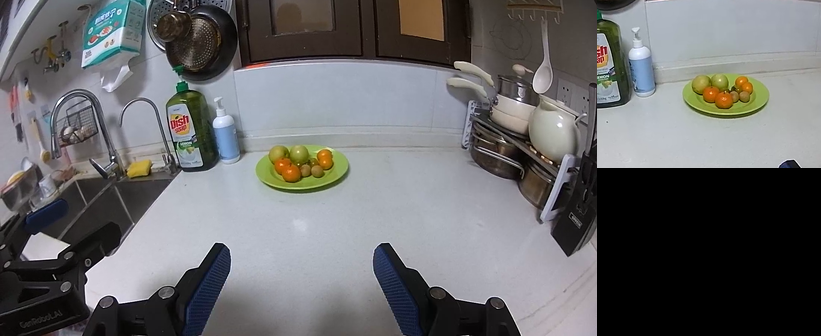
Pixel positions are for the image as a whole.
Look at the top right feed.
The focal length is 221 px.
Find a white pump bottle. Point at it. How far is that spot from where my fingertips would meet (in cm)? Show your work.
Where the fingertips would meet: at (685, 156), depth ≈ 13.1 cm
White pump bottle: at (641, 66), depth ≈ 56.1 cm
Forward = object depth − fingertip depth = 56.1 − 13.1 = 43.0 cm
Right of the fingertips ≈ -11.5 cm
Down from the fingertips ≈ -11.7 cm
Distance = √(forward² + right² + down²) = √(43.0² + (-11.5)² + (-11.7)²) = 46.0 cm
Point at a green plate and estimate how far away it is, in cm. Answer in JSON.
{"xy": [756, 102], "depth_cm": 51.7}
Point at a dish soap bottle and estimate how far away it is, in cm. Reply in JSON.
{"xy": [603, 66], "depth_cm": 51.0}
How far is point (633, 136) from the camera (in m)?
0.45
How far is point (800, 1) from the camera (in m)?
0.62
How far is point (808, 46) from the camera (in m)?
0.70
